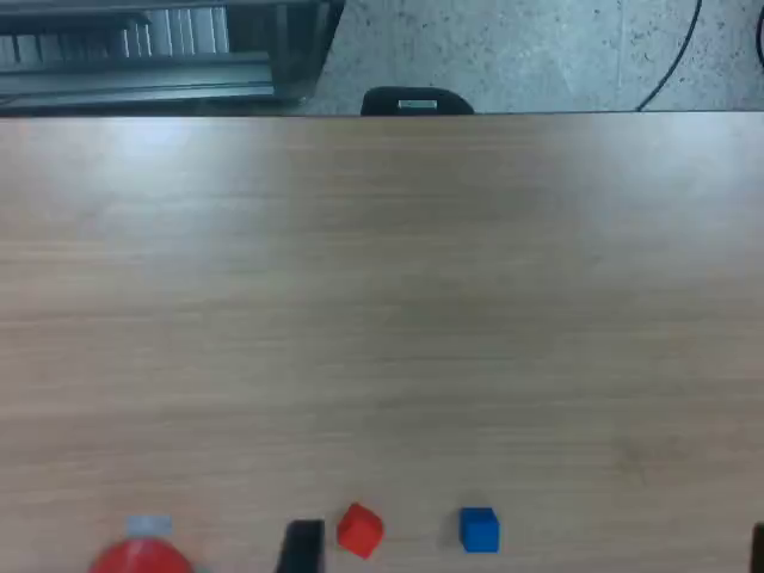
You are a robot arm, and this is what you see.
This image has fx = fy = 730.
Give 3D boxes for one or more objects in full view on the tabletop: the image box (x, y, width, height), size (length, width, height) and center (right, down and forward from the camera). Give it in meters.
1. red cube: [337, 503, 47, 57]; [0.029, 0.027, 0.028]; [-0.017, 0.185, 0.560] m
2. blue cube: [460, 507, 40, 46]; [0.028, 0.025, 0.025]; [0.075, 0.190, 0.575] m

